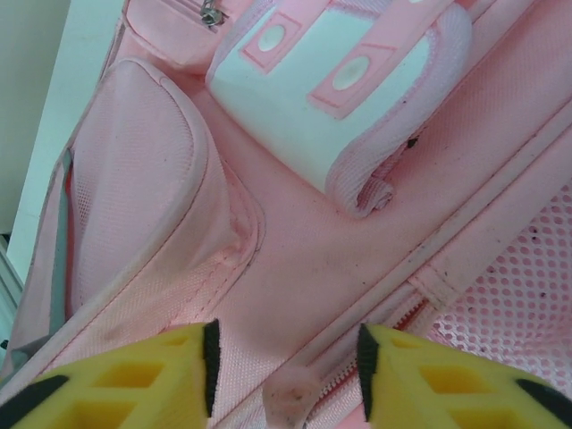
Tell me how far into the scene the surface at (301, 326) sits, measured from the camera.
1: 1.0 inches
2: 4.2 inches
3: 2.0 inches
2
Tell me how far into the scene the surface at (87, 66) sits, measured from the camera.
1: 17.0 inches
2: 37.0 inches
1
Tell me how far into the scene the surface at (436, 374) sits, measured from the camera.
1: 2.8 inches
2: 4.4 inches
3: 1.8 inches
1
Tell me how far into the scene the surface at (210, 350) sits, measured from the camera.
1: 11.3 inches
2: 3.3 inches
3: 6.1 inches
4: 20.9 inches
2
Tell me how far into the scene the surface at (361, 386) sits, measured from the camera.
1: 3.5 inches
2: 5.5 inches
1
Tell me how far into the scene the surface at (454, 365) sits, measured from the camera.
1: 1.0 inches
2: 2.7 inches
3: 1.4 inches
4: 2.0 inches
2
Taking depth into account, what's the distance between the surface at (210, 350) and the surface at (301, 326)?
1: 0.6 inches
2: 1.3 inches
2
